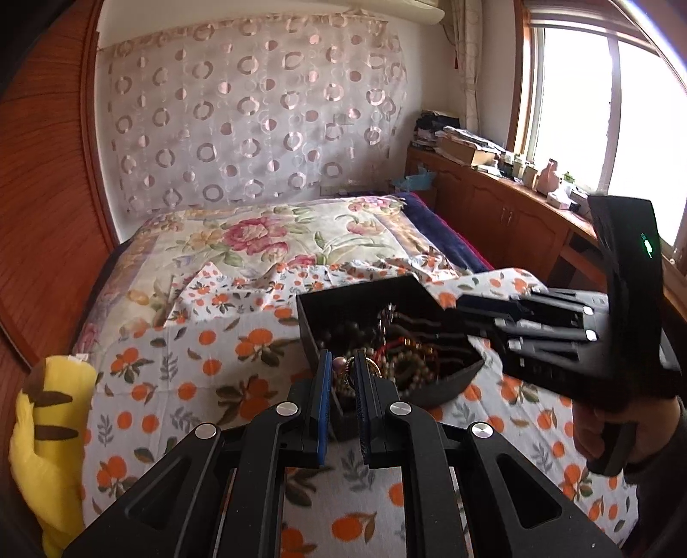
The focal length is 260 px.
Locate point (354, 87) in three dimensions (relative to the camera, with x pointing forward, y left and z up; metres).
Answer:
(1.534, -0.081, 1.521)

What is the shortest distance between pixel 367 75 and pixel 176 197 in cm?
172.4

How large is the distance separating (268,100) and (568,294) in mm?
1992

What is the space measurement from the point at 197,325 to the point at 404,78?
7.455 ft

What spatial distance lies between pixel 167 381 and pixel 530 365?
30.3 cm

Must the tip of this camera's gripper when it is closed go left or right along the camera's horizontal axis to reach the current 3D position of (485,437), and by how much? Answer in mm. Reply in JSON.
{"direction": "right", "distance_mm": 40}

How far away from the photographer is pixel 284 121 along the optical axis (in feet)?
5.19

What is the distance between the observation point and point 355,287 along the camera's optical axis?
26.1 cm

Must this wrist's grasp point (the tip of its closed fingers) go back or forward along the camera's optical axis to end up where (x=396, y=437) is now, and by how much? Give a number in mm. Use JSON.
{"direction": "back", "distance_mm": 64}

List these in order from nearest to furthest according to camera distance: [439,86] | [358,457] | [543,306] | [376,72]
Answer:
[543,306] < [358,457] < [376,72] < [439,86]

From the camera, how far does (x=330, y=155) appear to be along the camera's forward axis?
6.082ft

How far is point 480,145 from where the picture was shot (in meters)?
1.36

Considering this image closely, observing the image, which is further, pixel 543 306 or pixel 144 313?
pixel 144 313

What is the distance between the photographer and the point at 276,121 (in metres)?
1.57

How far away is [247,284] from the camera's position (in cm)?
76.2

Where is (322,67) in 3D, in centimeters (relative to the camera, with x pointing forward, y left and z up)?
(137.7, 14.6, 161.2)

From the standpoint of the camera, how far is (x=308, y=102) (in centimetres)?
154.1

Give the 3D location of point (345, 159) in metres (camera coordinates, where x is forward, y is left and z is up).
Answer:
(1.900, -0.015, 1.042)

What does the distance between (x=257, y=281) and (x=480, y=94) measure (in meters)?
2.17

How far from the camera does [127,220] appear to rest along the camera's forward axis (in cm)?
152.4

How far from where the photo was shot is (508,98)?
4.131 feet

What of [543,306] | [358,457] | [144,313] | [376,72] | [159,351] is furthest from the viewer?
[376,72]

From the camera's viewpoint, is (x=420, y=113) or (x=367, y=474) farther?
(x=420, y=113)

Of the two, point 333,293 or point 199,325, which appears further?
point 199,325

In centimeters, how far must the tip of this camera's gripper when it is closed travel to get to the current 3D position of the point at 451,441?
7.4

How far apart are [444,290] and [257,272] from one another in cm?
63.4

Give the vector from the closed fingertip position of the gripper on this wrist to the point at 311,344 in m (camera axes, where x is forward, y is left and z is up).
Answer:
(0.083, 0.025, -0.009)
